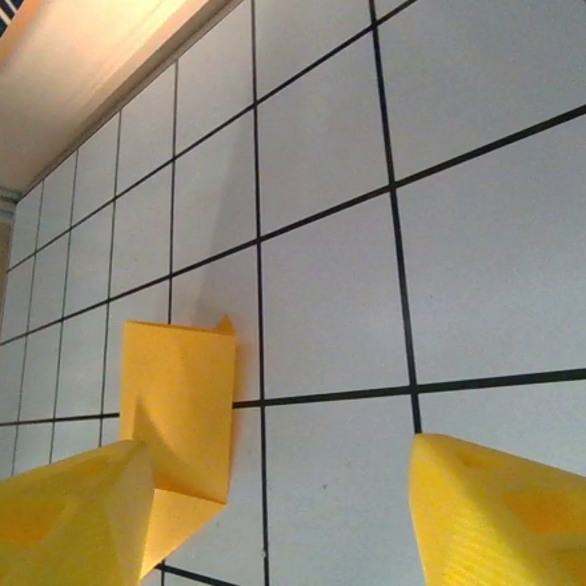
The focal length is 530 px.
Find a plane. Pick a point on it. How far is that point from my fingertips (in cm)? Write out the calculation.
Where the fingertips would meet: pixel (277, 466), depth ≈ 9.3 cm
Plane: pixel (180, 406), depth ≈ 33.1 cm
Forward = object depth - fingertip depth = 33.1 - 9.3 = 23.8 cm
Right of the fingertips ≈ -5.6 cm
Down from the fingertips ≈ 5.0 cm
Distance = √(forward² + right² + down²) = √(23.8² + (-5.6)² + 5.0²) = 25.0 cm
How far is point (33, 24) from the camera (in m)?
0.47
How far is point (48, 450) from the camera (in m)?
0.51
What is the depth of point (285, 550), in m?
0.27
